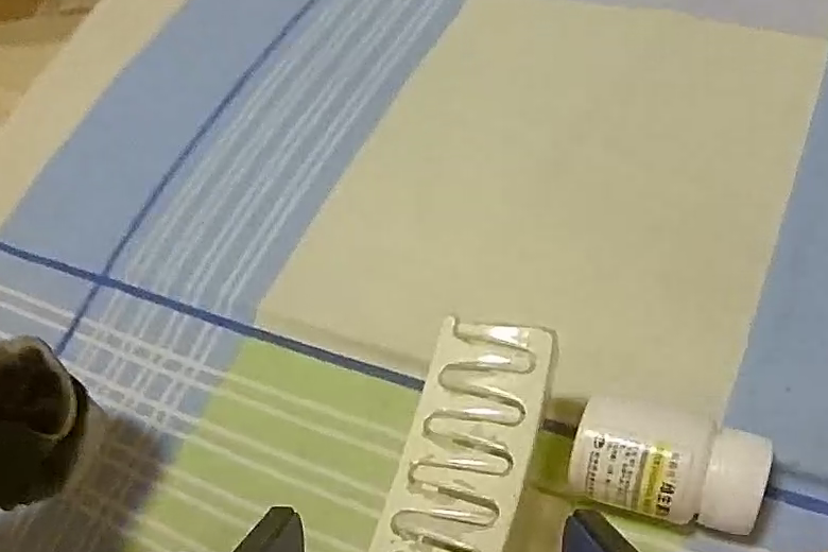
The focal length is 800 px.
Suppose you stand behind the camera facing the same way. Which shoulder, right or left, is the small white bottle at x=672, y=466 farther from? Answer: left
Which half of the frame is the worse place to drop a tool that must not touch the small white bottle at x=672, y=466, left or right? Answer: right
